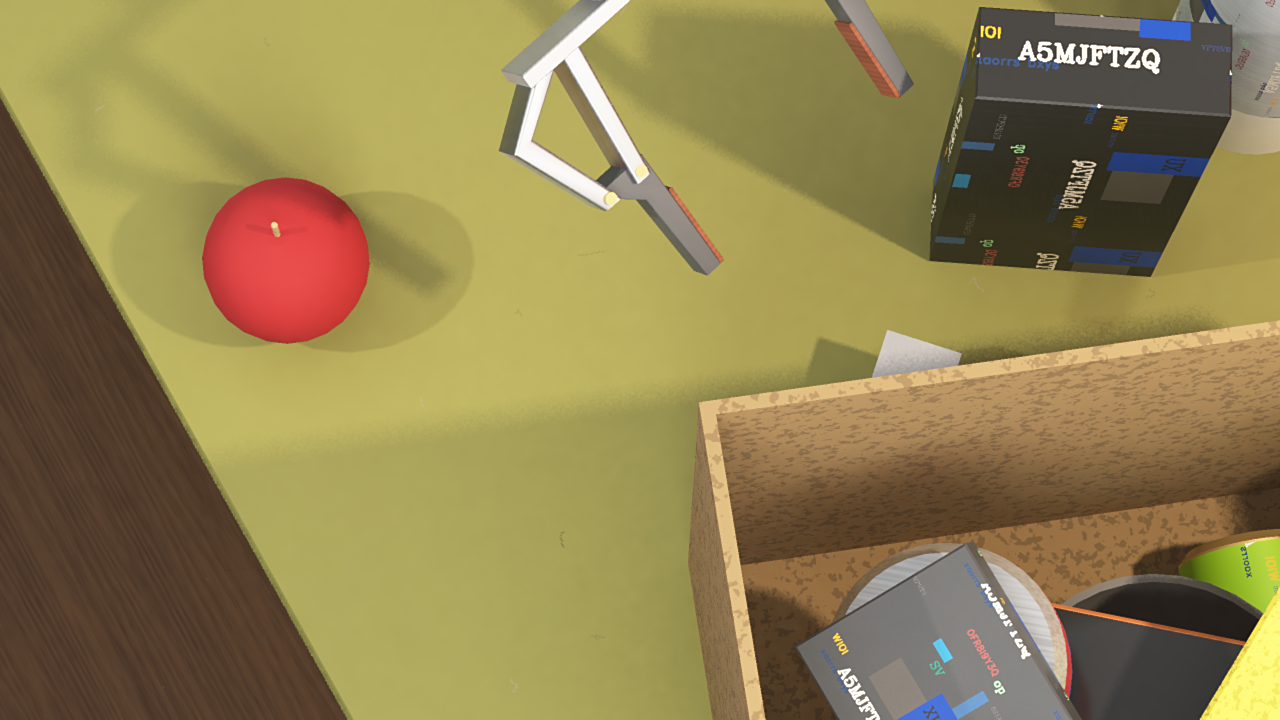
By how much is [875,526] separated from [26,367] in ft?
3.210

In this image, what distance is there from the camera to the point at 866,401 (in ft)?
3.177

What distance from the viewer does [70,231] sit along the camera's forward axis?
2.000m

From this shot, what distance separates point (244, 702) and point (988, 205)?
0.901 metres

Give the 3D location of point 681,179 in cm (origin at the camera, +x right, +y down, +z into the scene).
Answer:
(1.7, -7.5, 121.8)

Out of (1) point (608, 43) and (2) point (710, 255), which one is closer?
(2) point (710, 255)

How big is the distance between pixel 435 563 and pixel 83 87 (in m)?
0.257

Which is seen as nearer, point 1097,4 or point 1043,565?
point 1043,565

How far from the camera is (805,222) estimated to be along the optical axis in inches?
47.71

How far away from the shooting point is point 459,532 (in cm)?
117.1

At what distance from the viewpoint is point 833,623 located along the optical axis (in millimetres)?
991

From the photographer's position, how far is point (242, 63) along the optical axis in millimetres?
1234

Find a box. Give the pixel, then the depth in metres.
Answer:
[1077, 139], 1.071 metres

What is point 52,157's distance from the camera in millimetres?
1221

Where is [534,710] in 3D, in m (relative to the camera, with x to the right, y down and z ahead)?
(-0.042, 0.138, 1.149)

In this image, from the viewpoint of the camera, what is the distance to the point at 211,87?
1.230m

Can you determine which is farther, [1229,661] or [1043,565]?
[1043,565]
